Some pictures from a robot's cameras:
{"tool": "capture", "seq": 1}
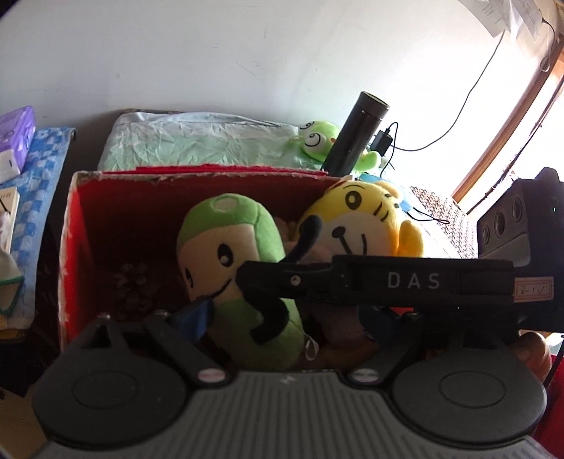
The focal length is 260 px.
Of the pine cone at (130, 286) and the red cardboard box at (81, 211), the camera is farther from the pine cone.
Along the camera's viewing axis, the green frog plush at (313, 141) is 541 mm out.
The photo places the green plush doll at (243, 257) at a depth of 153 mm.
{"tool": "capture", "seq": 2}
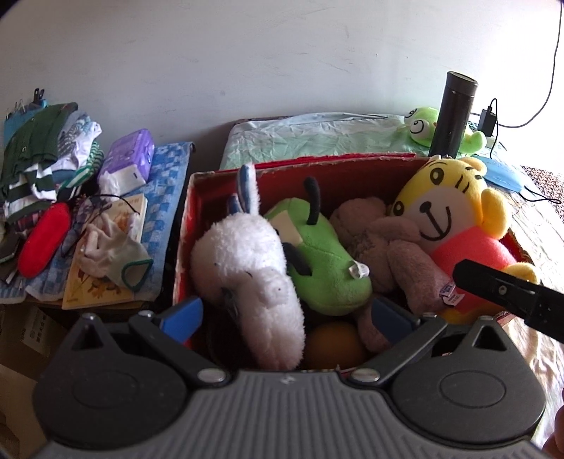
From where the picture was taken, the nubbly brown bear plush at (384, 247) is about 224 mm away.
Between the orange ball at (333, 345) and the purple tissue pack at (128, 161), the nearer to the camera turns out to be the orange ball.
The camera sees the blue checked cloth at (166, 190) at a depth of 446 mm.
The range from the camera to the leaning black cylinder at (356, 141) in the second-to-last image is 462 mm.
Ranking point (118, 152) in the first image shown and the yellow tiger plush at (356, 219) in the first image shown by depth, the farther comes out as point (118, 152) in the first image shown.
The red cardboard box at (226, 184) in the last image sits 248 mm from the camera.
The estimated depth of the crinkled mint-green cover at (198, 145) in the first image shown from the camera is 450 mm.
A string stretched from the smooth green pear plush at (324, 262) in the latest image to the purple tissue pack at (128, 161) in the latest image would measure 429 mm.
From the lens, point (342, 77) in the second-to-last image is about 615 mm away.
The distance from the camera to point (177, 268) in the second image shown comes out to 167 mm.
